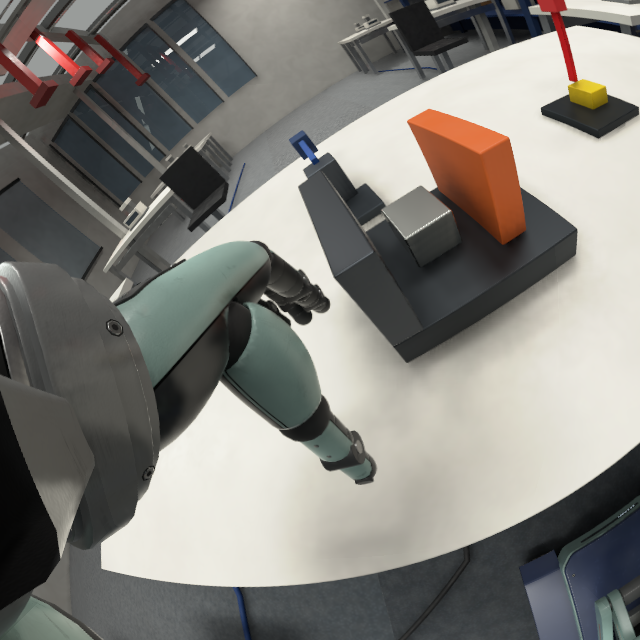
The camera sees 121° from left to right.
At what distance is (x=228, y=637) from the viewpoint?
785mm

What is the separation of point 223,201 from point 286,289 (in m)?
2.282

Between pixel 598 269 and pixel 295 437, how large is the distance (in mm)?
287

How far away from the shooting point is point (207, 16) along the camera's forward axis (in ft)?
11.180

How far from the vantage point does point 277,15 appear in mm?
3698

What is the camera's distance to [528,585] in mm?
413

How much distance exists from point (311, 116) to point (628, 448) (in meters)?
5.169

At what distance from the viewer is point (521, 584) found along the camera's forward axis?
0.487 m

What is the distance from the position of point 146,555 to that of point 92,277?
5.757 m

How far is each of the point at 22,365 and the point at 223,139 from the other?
22.669 feet

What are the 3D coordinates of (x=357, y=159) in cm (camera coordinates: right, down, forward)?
(7.4, -31.7, 54.0)

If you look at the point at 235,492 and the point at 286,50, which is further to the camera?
the point at 286,50

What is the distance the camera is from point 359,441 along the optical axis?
0.440 feet

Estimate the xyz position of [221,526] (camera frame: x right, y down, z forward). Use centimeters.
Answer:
(-11.2, 23.4, 27.7)

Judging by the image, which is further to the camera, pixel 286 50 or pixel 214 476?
pixel 286 50

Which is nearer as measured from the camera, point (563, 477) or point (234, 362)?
point (234, 362)

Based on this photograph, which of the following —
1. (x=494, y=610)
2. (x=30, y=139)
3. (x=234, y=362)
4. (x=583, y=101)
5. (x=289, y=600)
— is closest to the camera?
(x=234, y=362)

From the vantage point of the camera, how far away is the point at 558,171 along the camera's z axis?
0.850 feet

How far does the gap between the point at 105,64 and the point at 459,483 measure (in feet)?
17.163

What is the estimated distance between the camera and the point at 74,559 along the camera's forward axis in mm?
1756

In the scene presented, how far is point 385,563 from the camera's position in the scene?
0.178 m

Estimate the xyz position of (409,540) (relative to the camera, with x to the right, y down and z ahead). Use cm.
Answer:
(6.8, 16.7, 18.0)

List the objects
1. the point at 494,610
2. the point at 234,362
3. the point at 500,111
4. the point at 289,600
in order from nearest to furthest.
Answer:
the point at 234,362 → the point at 500,111 → the point at 494,610 → the point at 289,600
